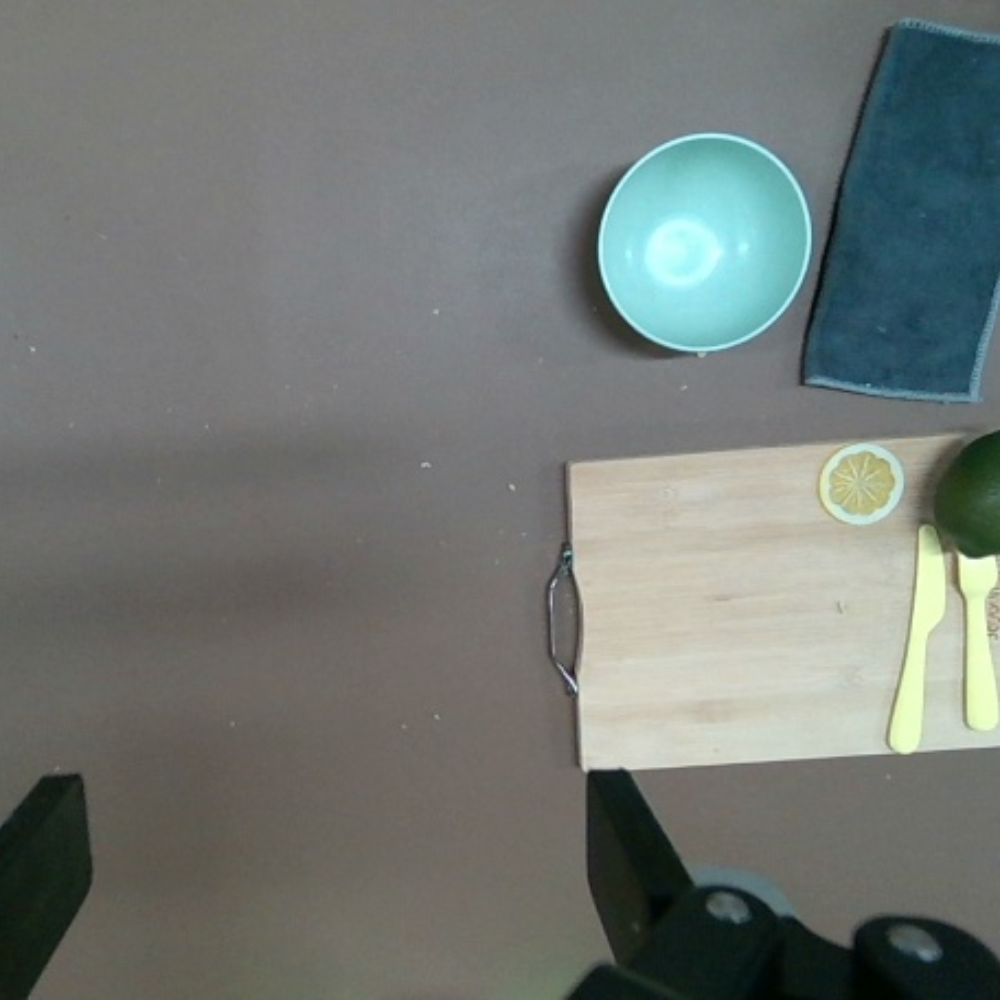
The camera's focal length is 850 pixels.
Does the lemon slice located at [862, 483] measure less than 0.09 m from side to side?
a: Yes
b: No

a

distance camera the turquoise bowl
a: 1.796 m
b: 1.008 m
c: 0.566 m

c

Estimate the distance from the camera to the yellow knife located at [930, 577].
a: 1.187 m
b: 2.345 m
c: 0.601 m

c

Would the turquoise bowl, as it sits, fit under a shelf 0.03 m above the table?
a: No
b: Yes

a

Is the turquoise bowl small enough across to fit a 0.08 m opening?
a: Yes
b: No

b

